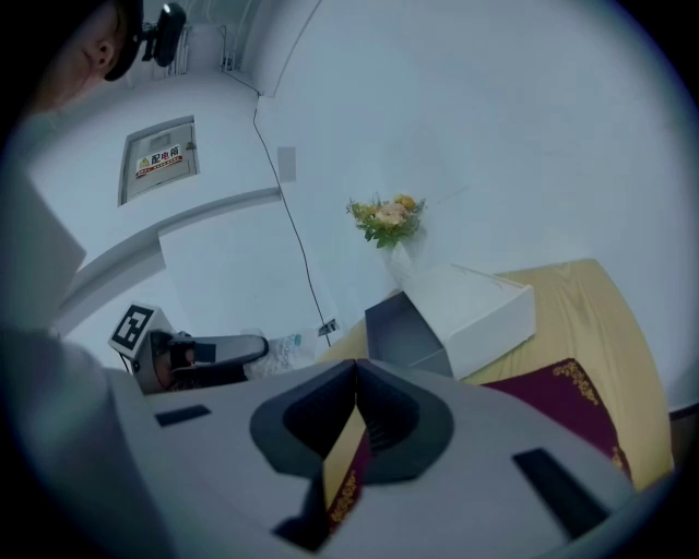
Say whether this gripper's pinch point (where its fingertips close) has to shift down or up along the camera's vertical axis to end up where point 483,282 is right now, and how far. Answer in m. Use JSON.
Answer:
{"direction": "up", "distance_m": 0.045}

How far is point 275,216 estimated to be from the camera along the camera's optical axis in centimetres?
81.6

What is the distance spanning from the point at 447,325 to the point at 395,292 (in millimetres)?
403

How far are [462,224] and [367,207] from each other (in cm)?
25.5

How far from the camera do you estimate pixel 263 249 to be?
761 millimetres

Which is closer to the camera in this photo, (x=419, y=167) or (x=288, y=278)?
(x=419, y=167)

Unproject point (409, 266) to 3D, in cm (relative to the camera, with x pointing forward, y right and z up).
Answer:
(45.8, 15.9, 2.9)

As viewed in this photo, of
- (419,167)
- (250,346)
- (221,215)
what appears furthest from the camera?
(221,215)

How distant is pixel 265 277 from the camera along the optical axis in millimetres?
751

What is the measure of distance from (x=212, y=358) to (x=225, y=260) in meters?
0.707

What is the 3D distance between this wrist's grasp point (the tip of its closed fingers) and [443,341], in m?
0.135

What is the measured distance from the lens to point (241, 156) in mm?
673

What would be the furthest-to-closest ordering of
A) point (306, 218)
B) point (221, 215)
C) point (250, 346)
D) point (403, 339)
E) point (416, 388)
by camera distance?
point (306, 218), point (221, 215), point (403, 339), point (250, 346), point (416, 388)

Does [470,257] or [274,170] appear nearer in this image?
[470,257]

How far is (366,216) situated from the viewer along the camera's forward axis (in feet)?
1.419

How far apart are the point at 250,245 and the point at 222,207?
24.8 centimetres

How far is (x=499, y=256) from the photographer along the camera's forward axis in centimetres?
32.4

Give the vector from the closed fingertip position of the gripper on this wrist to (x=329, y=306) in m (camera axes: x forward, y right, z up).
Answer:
(0.814, -0.130, -0.112)

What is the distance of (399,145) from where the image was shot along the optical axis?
39.3cm

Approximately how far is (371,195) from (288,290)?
1.947 ft

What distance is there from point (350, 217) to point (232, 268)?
1.920 ft

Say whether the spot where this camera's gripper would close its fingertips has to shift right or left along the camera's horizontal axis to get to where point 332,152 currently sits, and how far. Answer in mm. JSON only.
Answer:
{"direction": "left", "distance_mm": 78}

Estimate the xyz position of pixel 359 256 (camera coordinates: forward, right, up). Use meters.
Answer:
(0.688, 0.027, 0.089)

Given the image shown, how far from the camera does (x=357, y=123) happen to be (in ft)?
1.459

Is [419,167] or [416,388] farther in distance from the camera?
[419,167]

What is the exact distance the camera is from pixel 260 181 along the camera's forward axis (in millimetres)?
731

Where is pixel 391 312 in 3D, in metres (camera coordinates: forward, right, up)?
(0.405, 0.096, -0.090)
